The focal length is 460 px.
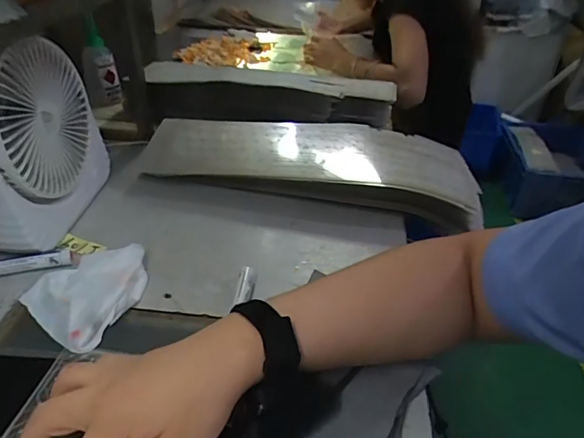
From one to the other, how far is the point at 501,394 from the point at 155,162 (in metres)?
1.06

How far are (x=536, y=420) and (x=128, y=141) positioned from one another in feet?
3.86

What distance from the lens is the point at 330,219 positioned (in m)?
0.56

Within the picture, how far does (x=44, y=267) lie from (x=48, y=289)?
0.04 m

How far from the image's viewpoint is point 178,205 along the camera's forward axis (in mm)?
585

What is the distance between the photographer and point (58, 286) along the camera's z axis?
0.44m

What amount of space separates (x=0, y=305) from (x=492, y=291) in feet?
1.47

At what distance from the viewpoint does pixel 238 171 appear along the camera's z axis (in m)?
0.57

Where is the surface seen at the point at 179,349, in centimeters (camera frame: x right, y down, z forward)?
(-8.0, 9.3, 32.3)

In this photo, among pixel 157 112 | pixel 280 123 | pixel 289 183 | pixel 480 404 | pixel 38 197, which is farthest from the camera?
pixel 480 404

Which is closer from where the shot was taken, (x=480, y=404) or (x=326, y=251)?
(x=326, y=251)

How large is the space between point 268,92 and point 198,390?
0.55 meters

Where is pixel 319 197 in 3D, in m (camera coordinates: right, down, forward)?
(0.034, -0.027, 0.574)

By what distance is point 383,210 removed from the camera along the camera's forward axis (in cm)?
55.9

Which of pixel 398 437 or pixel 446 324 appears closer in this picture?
pixel 398 437

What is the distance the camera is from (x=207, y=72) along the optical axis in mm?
861

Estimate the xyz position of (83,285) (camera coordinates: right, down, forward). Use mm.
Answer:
(-199, 64, 435)

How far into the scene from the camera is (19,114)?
1.467 ft

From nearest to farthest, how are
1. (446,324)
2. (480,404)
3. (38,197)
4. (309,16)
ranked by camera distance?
(446,324) → (38,197) → (480,404) → (309,16)

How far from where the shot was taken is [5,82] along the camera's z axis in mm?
431

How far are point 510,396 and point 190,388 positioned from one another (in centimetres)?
113.8

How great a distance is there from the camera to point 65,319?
416 millimetres

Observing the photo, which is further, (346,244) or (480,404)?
(480,404)
